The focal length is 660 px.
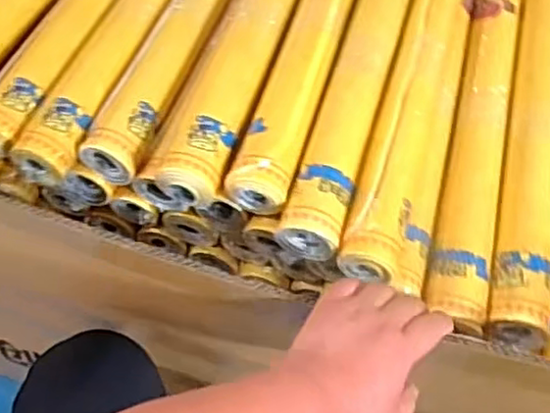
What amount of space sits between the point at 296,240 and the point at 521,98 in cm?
33.4

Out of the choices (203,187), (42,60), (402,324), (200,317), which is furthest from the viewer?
(42,60)

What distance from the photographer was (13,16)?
0.760 m

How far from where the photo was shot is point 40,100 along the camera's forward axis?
2.275 ft

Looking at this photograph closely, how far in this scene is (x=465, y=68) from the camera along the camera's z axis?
2.618 feet

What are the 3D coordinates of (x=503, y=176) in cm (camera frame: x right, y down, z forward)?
(24.9, -3.4, 73.2)

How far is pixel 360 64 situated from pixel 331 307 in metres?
0.323

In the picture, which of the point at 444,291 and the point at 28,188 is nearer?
the point at 444,291

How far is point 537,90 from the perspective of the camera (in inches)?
30.62

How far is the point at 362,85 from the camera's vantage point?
713mm

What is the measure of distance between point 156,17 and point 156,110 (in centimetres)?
14.3

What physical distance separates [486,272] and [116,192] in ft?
1.295

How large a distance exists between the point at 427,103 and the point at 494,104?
109 mm

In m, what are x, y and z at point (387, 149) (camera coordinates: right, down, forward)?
(0.111, -0.057, 0.655)

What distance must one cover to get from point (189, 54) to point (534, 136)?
40.0cm

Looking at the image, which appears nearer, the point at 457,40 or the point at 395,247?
the point at 395,247

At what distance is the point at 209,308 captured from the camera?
1.864 ft

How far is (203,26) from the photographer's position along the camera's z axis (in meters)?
0.763

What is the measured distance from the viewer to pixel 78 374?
2.011 ft

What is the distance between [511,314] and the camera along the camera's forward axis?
651mm

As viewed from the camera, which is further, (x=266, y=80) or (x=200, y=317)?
(x=266, y=80)

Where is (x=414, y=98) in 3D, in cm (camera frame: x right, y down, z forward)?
(14.5, -11.3, 68.7)

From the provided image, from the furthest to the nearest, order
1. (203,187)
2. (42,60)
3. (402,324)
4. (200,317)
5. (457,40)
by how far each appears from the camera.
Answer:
(457,40) → (42,60) → (203,187) → (200,317) → (402,324)
